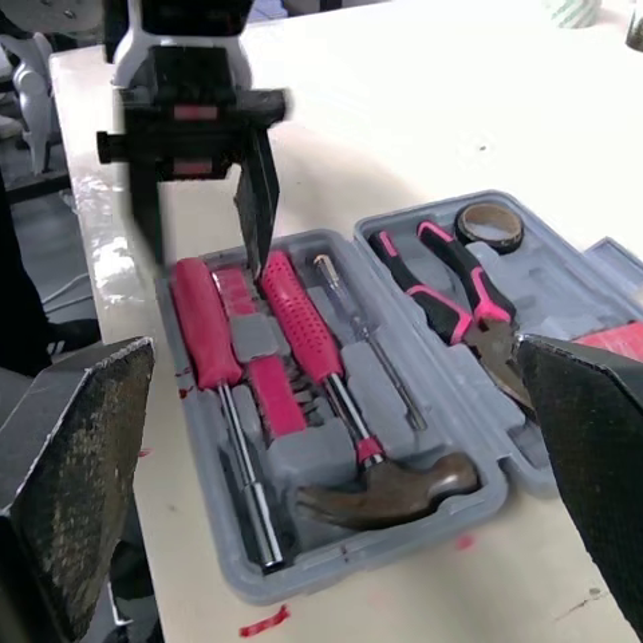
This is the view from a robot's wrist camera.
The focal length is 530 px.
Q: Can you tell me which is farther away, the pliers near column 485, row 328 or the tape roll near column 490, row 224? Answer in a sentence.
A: Seen from the camera, of the pliers near column 485, row 328 and the tape roll near column 490, row 224 the further one is the tape roll.
